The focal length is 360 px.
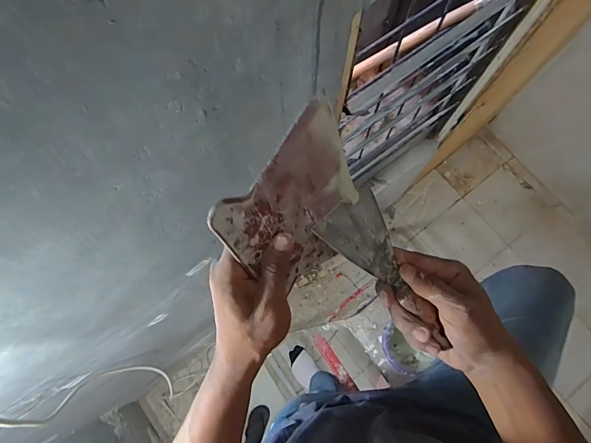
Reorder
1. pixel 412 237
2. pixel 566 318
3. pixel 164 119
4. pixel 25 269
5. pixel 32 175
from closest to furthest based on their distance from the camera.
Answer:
pixel 32 175 < pixel 164 119 < pixel 25 269 < pixel 566 318 < pixel 412 237

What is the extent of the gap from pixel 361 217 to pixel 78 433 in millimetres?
1636

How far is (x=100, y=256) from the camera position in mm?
442

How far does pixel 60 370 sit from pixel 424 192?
222.1 cm

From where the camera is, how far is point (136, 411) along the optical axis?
176.6 cm

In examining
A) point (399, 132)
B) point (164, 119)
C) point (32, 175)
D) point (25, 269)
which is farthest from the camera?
point (399, 132)

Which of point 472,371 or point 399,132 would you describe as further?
point 399,132

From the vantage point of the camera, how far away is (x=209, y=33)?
27.0 cm

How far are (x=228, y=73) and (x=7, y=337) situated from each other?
44.1cm

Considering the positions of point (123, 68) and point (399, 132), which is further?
point (399, 132)

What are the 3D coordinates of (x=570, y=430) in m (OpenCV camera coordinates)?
(0.241, 0.183, 0.325)

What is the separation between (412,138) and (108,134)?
1.404 metres

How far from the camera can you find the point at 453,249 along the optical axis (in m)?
2.368

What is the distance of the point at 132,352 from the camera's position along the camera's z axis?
99.8 cm

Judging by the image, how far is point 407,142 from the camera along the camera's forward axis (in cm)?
150.1

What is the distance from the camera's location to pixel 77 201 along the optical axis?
0.333m

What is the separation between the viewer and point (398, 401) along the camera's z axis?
0.530 metres

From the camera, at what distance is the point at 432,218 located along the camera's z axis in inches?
94.52

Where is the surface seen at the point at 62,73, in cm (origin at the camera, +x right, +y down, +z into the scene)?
(-14.5, -9.3, 22.1)

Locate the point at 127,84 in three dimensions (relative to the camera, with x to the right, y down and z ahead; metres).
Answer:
(-0.123, -0.101, 0.260)

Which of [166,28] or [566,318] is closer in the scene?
[166,28]

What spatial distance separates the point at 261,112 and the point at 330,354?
875 mm

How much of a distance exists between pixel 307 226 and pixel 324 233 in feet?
0.061
